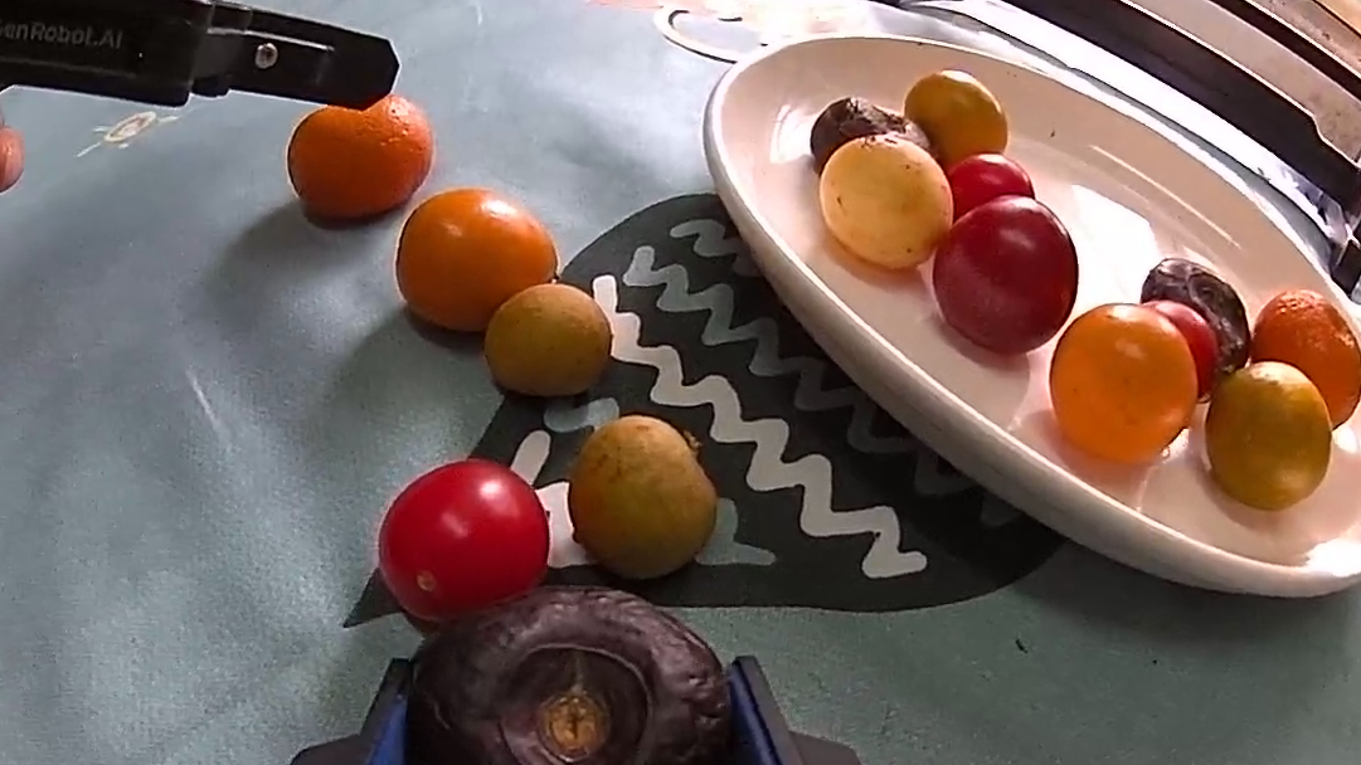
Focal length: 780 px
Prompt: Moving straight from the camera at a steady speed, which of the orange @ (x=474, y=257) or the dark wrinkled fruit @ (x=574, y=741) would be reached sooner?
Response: the dark wrinkled fruit

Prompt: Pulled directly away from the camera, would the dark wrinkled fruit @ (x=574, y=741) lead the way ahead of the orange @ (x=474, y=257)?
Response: no

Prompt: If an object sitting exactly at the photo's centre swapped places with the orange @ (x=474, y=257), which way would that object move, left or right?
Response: left

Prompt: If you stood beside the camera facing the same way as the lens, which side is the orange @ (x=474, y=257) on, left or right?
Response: left

